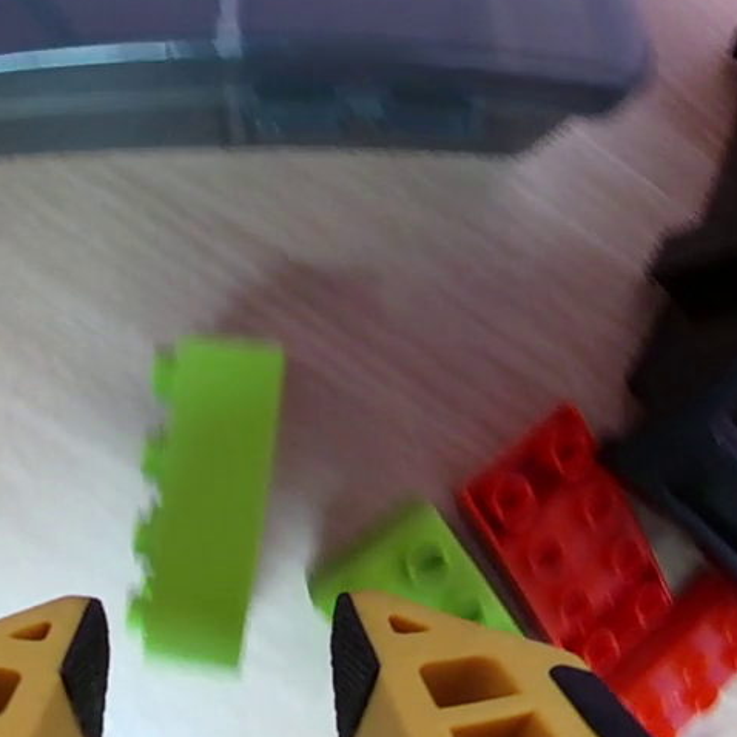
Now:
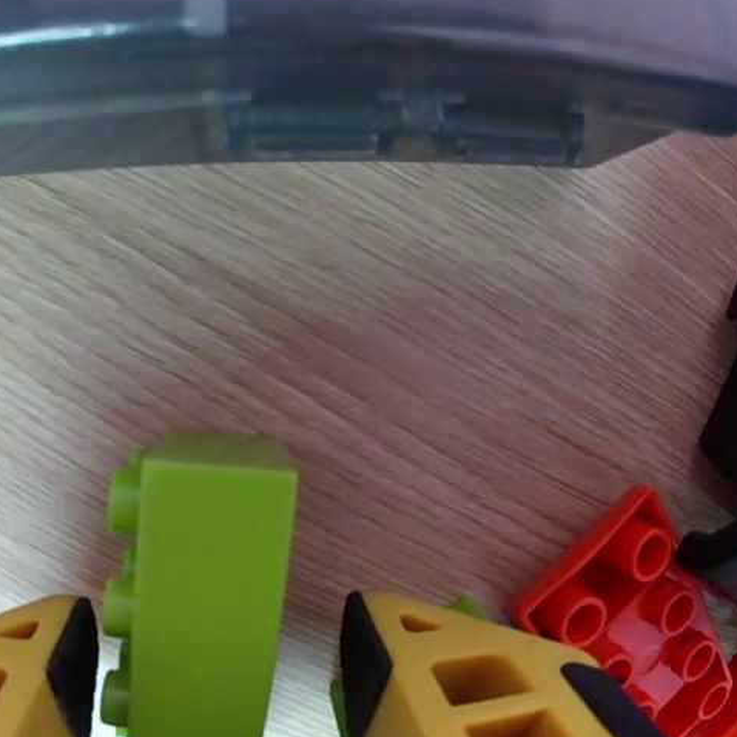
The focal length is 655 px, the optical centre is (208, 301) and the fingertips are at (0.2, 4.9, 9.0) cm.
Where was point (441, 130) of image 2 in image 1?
[383, 117]
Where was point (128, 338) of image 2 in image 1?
[165, 276]
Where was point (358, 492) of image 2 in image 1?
[335, 398]
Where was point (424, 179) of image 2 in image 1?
[391, 166]
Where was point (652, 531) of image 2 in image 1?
[574, 436]
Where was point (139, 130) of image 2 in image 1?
[177, 120]
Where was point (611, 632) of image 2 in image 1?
[544, 523]
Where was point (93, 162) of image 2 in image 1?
[142, 144]
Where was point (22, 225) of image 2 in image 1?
[89, 191]
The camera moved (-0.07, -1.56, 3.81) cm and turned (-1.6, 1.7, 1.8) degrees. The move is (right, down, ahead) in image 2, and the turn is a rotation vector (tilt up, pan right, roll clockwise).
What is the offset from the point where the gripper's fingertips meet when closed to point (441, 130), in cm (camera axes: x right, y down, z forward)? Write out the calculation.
Match in image 1: (383, 117)
Lens distortion: small
With the camera's turn undone = (383, 117) rotated by (1.6, -1.7, -1.8) degrees = (358, 93)
Parallax in x = 358 − 441 = -83 px
Pixels from centre = 358 − 208 = 150 px
Depth = (focal length × move right − pixels from centre × move ahead) ÷ parallax = (655 × (-0.07) − 150 × 3.81) ÷ (-83) = (-45.85 − 571.5) ÷ (-83) = -617.35 ÷ (-83) = 7.4 cm
Right of the camera ≈ 2.9 cm
Down from the camera ≈ -2.1 cm
From the fingertips = (right, down, depth) − fingertips = (2.9, -2.1, 7.4) − (0.2, 4.9, 9.0) = (2.7, -7.0, -1.6) cm
Is that point where the fingertips would close? no
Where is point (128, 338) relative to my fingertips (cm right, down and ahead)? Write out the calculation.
Match in image 1: (165, 276)
Lens distortion: small
With the camera's turn undone = (165, 276) rotated by (1.6, -1.7, -1.8) degrees = (144, 259)
Parallax in y = 259 − 338 = -79 px
Pixels from centre = 259 − 301 = -42 px
Depth = (focal length × move down − pixels from centre × move ahead) ÷ parallax = (655 × (-1.56) − (-42) × 3.81) ÷ (-79) = (-1021.8 − (-160.02)) ÷ (-79) = -861.78 ÷ (-79) = 10.9 cm
Right of the camera = (x − centre x) × depth ÷ focal length = (128 − 208) × 10.9 ÷ 655 = -1.3 cm
Down from the camera = (y − centre y) × depth ÷ focal length = (338 − 301) × 10.9 ÷ 655 = 0.6 cm
From the fingertips = (right, down, depth) − fingertips = (-1.3, 0.6, 10.9) − (0.2, 4.9, 9.0) = (-1.5, -4.3, 1.9) cm
Is that point where the fingertips would close? no
